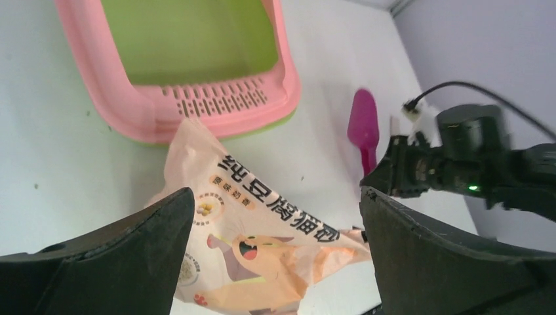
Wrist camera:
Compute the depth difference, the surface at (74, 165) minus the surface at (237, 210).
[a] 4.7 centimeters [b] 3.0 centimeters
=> a
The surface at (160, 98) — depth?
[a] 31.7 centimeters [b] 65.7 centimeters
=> a
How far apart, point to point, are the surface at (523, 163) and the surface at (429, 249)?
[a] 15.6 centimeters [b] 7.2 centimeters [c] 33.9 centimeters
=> c
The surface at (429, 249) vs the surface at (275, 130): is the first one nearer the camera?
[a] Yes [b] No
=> a
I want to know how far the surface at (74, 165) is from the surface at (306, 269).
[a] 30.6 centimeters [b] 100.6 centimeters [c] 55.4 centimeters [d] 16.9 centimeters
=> a
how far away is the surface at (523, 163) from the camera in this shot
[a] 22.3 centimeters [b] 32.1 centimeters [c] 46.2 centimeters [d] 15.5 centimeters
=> b
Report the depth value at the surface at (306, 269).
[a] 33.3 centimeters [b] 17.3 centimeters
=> a
